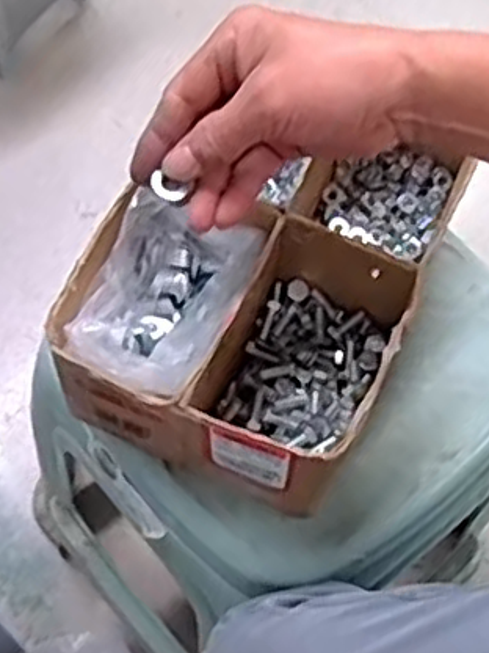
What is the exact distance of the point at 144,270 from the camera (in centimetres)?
56.4

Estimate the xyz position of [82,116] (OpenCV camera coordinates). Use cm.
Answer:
(-22.5, -28.7, 125.6)

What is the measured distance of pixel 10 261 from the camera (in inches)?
45.09

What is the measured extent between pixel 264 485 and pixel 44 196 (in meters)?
0.770

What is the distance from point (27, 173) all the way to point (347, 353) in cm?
76.2

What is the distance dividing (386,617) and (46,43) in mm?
1099

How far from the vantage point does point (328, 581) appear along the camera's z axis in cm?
52.8

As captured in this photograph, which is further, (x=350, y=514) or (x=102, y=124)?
(x=102, y=124)

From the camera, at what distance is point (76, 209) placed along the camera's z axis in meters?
1.185

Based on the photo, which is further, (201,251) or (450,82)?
(201,251)

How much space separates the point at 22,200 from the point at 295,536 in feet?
2.550

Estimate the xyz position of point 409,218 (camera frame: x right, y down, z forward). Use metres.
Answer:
(0.113, -0.073, 0.629)

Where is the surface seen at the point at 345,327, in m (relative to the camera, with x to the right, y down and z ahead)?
(0.064, 0.001, 0.573)

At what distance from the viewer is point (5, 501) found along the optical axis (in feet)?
3.289

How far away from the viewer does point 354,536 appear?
1.804 ft

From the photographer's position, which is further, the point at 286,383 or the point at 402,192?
the point at 402,192

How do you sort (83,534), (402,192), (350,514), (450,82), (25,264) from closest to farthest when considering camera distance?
1. (450,82)
2. (350,514)
3. (402,192)
4. (83,534)
5. (25,264)

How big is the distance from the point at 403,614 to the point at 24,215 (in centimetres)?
87.8

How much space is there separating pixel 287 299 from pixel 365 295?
50 millimetres

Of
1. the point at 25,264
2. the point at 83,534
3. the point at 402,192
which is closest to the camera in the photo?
the point at 402,192

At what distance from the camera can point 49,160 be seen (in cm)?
121.4

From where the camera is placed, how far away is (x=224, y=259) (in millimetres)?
568

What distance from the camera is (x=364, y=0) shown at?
133.4 centimetres
